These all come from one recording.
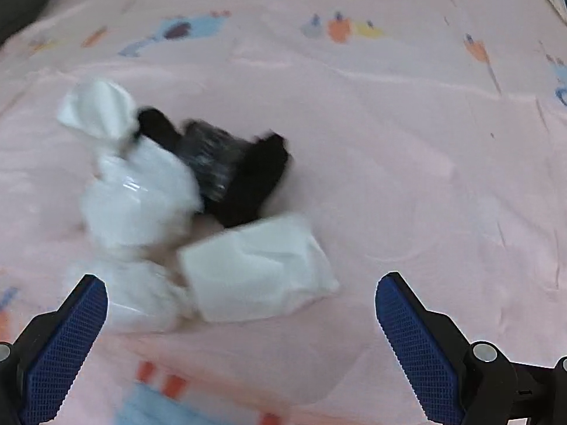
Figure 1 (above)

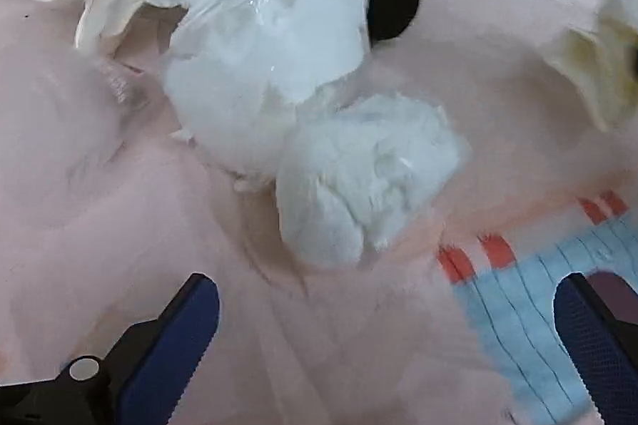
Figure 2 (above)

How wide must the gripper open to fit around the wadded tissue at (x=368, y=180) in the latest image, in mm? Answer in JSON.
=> {"answer_mm": 42}
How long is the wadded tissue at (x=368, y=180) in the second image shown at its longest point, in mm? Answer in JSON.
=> {"answer_mm": 64}
